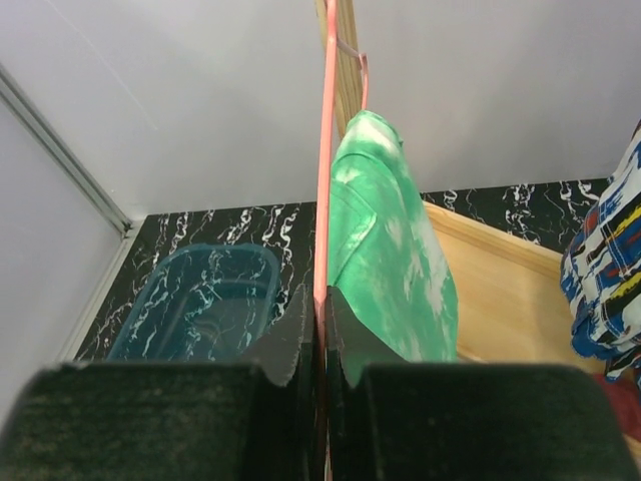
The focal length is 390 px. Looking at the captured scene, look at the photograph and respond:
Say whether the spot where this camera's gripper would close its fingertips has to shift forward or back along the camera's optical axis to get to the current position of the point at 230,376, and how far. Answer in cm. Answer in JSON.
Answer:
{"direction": "back", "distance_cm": 11.6}

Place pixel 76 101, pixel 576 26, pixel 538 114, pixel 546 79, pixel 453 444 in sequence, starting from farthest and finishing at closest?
pixel 76 101
pixel 538 114
pixel 546 79
pixel 576 26
pixel 453 444

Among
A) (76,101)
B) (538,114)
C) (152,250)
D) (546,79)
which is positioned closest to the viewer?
(546,79)

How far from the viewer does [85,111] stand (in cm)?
75.1

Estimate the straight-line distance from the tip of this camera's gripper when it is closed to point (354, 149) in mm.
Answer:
165

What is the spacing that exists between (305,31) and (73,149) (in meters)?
0.57

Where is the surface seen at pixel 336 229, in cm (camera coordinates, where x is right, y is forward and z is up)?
(0.7, 23.1, 0.9)

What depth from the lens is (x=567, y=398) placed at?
0.03 meters

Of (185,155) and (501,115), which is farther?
(185,155)

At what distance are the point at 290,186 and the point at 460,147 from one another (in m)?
0.36

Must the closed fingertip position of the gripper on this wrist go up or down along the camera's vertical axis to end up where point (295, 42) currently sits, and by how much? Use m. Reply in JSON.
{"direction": "up", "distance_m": 0.339}

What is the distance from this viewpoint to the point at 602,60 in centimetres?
59.9

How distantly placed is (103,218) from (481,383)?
1060 millimetres

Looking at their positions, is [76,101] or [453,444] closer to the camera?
[453,444]

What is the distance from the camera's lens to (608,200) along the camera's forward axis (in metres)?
0.40

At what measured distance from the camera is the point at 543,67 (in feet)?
2.02

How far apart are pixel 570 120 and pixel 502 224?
0.697 ft

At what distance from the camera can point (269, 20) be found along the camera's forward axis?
59.5 cm

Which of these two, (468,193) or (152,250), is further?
(152,250)

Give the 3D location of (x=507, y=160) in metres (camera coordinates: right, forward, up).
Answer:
(0.356, 0.760, 0.163)

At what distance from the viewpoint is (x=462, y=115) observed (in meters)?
0.69

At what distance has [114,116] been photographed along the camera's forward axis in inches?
29.68

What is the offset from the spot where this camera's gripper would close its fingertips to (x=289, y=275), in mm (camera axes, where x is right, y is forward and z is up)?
(-65, 617, -40)

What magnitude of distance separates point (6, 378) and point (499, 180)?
3.314 ft

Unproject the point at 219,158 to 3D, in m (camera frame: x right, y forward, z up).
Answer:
(-0.218, 0.816, 0.179)

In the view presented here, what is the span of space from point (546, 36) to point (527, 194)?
0.987 feet

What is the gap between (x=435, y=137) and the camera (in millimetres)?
734
